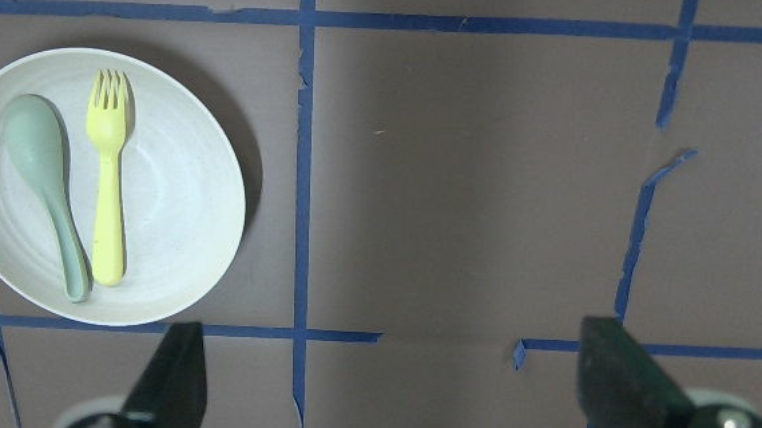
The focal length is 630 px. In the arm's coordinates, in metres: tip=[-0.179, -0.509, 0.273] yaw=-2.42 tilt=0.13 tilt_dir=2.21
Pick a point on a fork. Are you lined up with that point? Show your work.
Fork: pixel (110, 95)
Where the gripper would land: (374, 107)
Offset right in the image ≈ -0.173 m
Offset up in the image ≈ 0.014 m
Image right, in the arm's axes = (cos(yaw), sin(yaw)) = (cos(-2.42), sin(-2.42)) = (-0.751, -0.661)
Image up, in the arm's axes = (-sin(yaw), cos(yaw)) = (0.661, -0.751)
Move = offset right · image right + offset up · image up = -0.173 · (-0.751, -0.661) + 0.014 · (0.661, -0.751) = (0.139, 0.104) m
Goal = tip + move = (-0.179, -0.509) + (0.139, 0.104) = (-0.040, -0.405) m
Length of the move = √(0.139² + 0.104²) = 0.174 m
Lined up (within 0.02 m)? 0.174 ≥ 0.02, so no
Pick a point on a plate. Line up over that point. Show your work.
Plate: pixel (181, 178)
Where the gripper would land: (374, 107)
Offset right in the image ≈ -0.137 m
Offset up in the image ≈ -0.048 m
Image right, in the arm's axes = (cos(yaw), sin(yaw)) = (cos(-2.42), sin(-2.42)) = (-0.751, -0.661)
Image up, in the arm's axes = (-sin(yaw), cos(yaw)) = (0.661, -0.751)
Move = offset right · image right + offset up · image up = -0.137 · (-0.751, -0.661) + (-0.048) · (0.661, -0.751) = (0.071, 0.127) m
Goal = tip + move = (-0.179, -0.509) + (0.071, 0.127) = (-0.108, -0.382) m
Length of the move = √(0.071² + 0.127²) = 0.145 m
Already lined up (within 0.02 m)? 0.145 ≥ 0.02, so no
